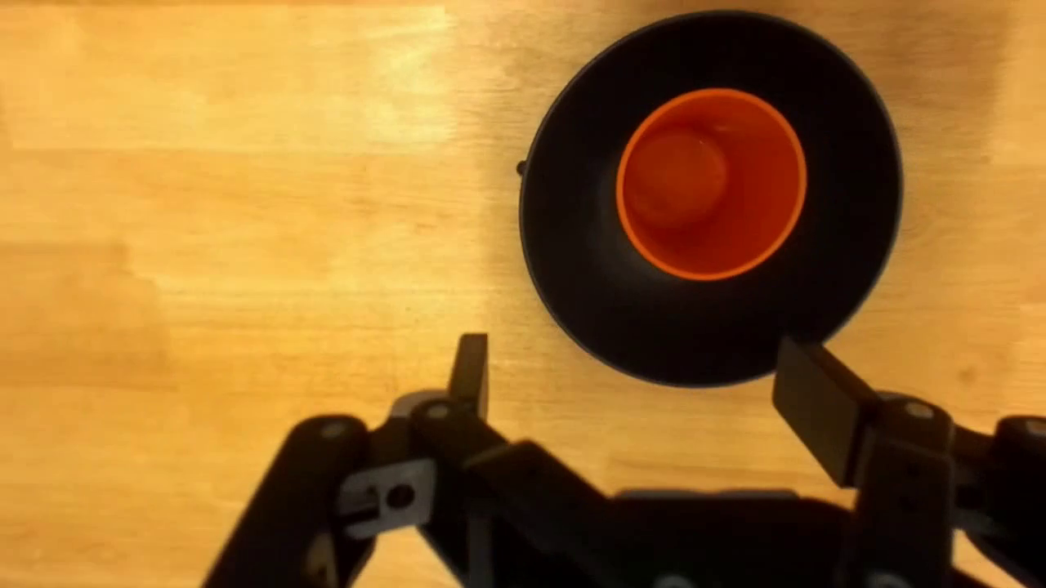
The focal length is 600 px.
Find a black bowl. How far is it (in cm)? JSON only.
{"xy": [688, 333], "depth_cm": 33.1}
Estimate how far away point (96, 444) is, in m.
0.411
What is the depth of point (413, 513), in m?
0.116
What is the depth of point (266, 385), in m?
0.391
